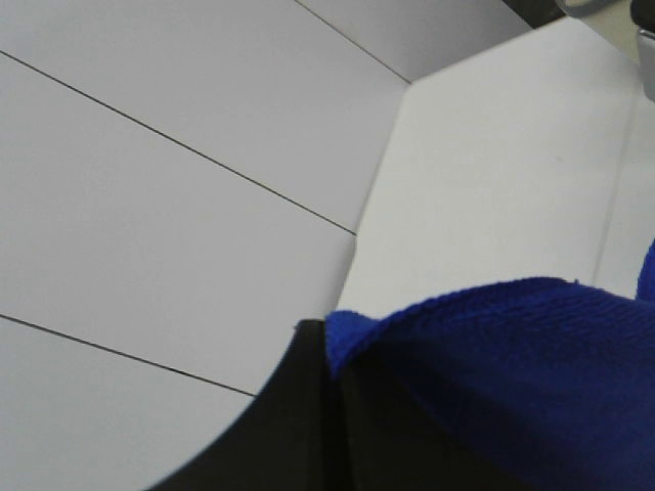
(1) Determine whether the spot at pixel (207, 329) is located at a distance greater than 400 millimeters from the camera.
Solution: Yes
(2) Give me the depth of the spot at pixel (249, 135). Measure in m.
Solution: Approx. 1.069 meters
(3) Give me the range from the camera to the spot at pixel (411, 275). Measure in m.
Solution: Approx. 0.942 meters
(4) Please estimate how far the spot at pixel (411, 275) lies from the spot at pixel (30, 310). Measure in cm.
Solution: Approx. 65.3 centimeters
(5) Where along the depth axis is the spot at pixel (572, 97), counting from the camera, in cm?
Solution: Approx. 79.6 centimeters
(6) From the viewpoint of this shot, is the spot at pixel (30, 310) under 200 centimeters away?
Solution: Yes
